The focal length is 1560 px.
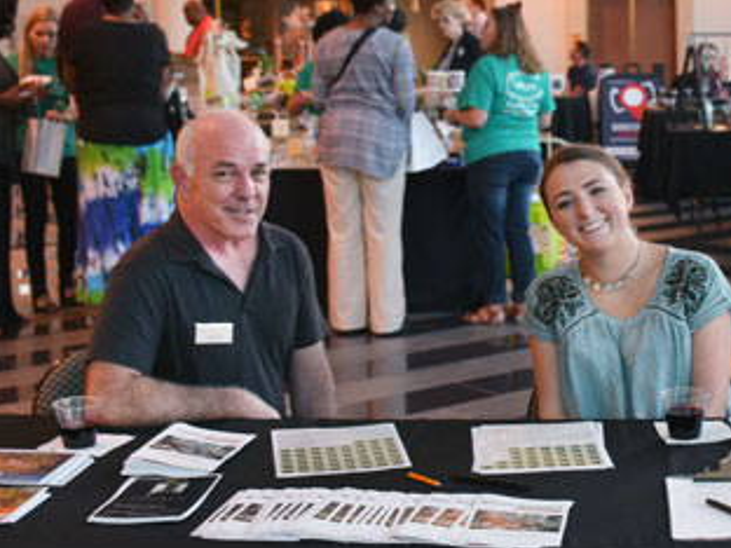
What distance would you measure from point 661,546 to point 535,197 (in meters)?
5.86

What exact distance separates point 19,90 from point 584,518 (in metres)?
5.17

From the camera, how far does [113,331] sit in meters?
2.87

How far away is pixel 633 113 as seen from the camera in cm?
1432

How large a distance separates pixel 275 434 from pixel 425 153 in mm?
4415

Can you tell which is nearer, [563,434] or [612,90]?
[563,434]

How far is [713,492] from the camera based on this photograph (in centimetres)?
210

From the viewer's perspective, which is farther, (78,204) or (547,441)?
(78,204)

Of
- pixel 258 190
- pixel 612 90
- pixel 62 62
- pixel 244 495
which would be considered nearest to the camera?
pixel 244 495

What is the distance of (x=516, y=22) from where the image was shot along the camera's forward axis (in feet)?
21.5

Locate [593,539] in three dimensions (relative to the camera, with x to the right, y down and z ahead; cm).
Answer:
(28, 33, 193)

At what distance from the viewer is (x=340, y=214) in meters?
6.73

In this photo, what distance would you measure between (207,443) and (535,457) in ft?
1.70

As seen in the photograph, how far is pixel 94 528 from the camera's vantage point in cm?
204

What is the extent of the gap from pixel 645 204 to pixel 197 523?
10347 mm

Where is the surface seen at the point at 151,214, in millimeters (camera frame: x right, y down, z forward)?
(-988, -276, 7251)

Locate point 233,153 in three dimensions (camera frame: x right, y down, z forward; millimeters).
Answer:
(-251, -229, 2972)

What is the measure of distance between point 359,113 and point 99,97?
48.6 inches

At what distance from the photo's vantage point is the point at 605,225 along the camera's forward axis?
2.83 meters

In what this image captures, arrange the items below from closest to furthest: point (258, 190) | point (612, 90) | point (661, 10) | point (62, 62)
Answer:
1. point (258, 190)
2. point (62, 62)
3. point (612, 90)
4. point (661, 10)

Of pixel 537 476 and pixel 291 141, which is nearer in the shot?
pixel 537 476

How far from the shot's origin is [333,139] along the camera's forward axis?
6.57m

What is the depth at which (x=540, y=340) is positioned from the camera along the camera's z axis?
289 centimetres
